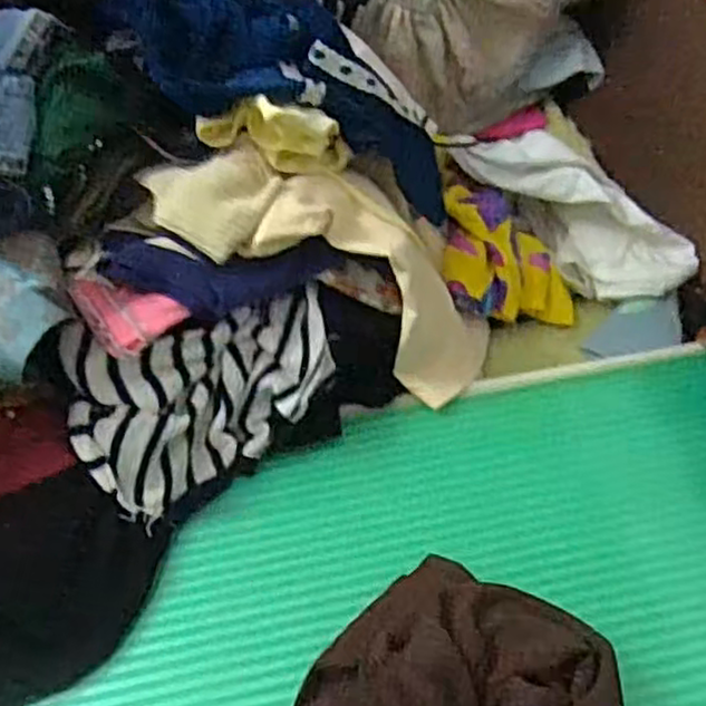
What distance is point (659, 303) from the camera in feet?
2.621

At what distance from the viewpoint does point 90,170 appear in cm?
59.7

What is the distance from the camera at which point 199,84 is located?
2.046 feet

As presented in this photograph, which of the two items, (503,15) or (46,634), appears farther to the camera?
(503,15)

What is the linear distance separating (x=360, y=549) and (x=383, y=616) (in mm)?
83

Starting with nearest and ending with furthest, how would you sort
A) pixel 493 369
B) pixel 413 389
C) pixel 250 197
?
pixel 250 197
pixel 413 389
pixel 493 369

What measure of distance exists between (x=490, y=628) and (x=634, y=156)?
0.679 m

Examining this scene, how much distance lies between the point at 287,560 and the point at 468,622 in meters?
0.166

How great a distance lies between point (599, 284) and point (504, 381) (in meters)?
0.174

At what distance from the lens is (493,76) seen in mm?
940

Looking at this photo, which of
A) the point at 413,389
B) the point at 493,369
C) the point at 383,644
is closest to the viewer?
the point at 383,644

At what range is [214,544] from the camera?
62.2cm

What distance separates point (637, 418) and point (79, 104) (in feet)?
1.697

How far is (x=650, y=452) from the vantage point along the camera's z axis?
2.168 ft

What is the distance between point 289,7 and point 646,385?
1.439 feet

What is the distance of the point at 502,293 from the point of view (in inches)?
30.31

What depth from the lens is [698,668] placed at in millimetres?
583

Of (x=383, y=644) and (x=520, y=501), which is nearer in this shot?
(x=383, y=644)

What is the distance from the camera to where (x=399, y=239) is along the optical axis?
0.653m

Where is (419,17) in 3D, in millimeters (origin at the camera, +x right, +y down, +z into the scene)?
(76, -382, 880)

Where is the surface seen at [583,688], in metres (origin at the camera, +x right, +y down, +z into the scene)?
(0.143, 0.208, 0.507)

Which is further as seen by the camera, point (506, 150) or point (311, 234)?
point (506, 150)

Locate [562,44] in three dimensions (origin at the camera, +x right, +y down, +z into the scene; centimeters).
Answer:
(25.7, -37.9, 95.4)
